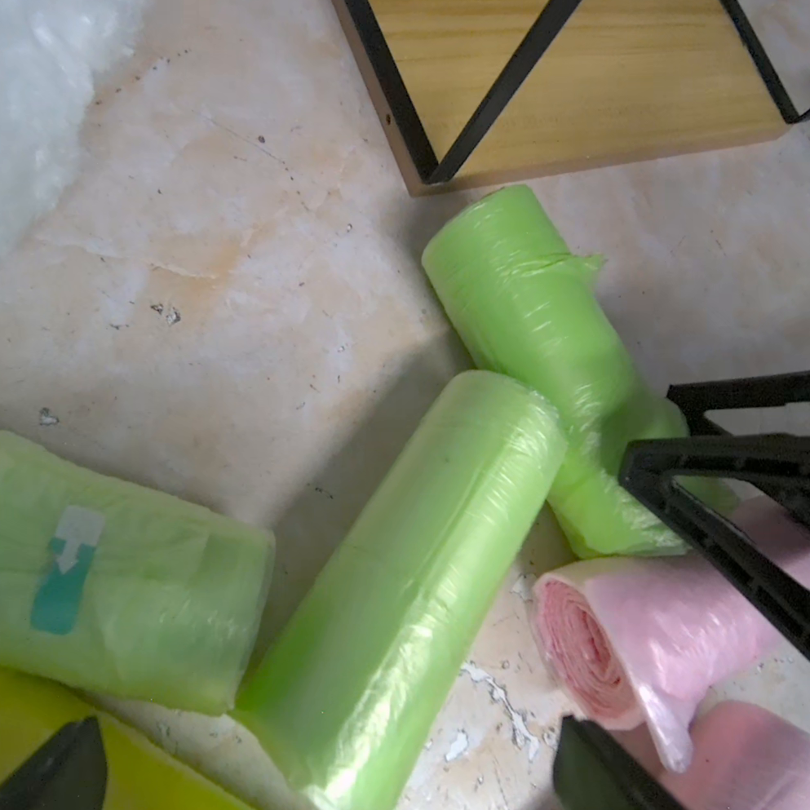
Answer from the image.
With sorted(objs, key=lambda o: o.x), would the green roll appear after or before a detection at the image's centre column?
after
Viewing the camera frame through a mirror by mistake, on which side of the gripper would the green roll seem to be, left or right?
left
